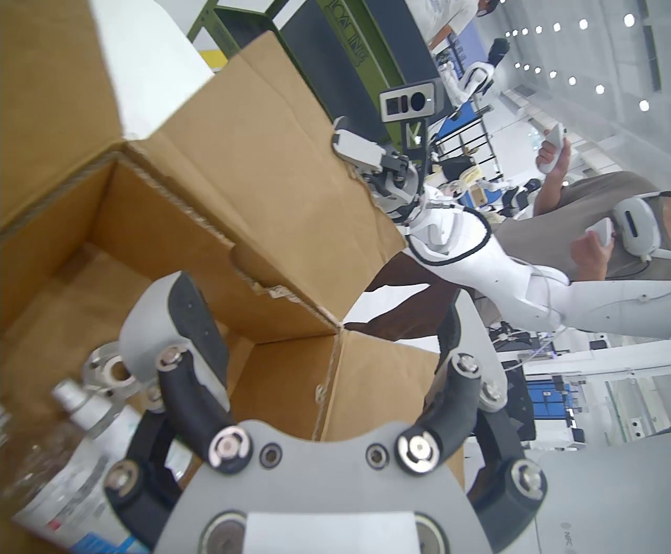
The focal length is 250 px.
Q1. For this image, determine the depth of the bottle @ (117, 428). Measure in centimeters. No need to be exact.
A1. Estimated at 19 cm.

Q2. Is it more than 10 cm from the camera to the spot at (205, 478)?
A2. no

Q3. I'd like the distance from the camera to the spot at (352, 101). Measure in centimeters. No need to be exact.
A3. Around 111 cm.

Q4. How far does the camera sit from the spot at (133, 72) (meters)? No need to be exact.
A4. Depth: 0.32 m.

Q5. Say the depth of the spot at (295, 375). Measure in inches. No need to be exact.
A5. The camera is 10 in from the spot at (295, 375).

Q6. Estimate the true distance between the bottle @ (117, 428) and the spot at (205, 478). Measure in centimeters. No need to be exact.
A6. It comes to 21 cm.

